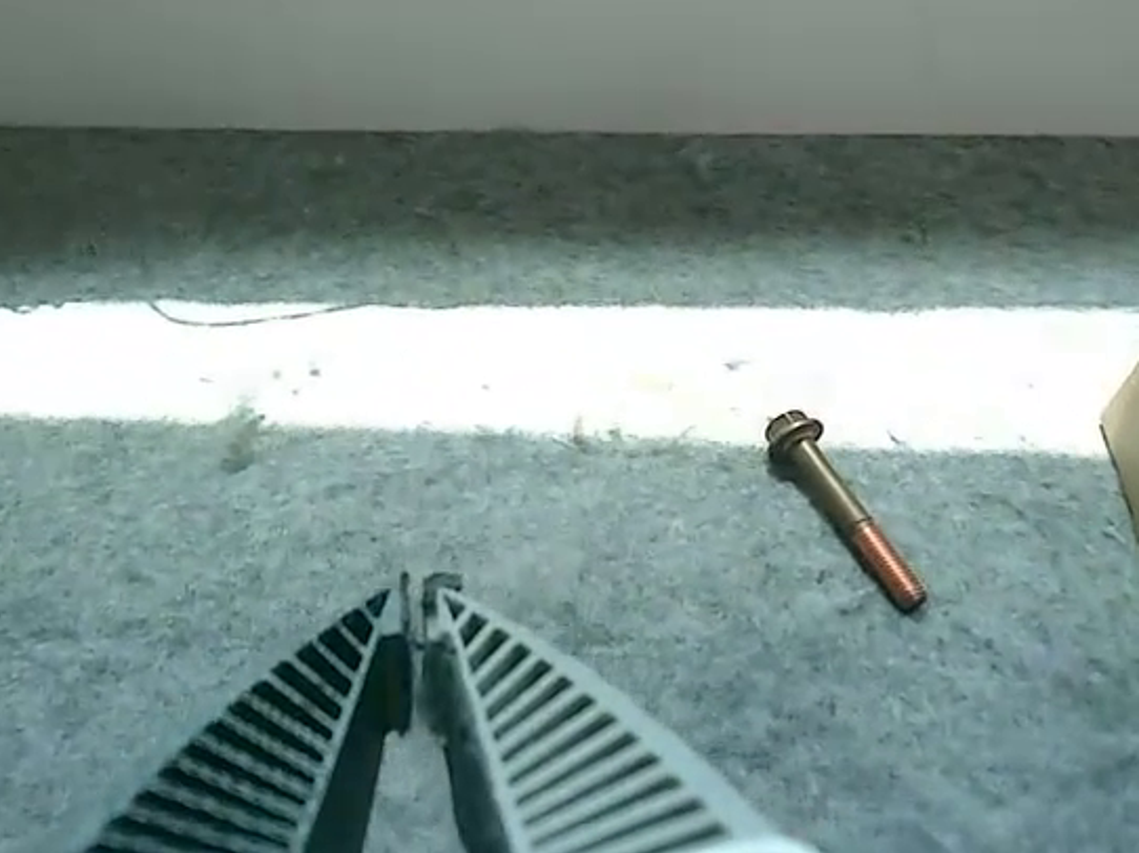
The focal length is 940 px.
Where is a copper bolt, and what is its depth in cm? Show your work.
Location: (791, 433)
Edge pixels: (775, 417), (925, 593)
Apparent size = √((925 − 775)² + (593 − 417)²) = 231 px
Real size ≈ 7.2 cm
Depth = focal length × real size / apparent size = 940 × 7.2 / 231 = 29.3 cm
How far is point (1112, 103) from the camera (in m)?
0.471
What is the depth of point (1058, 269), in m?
0.406
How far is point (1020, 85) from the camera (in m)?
0.464
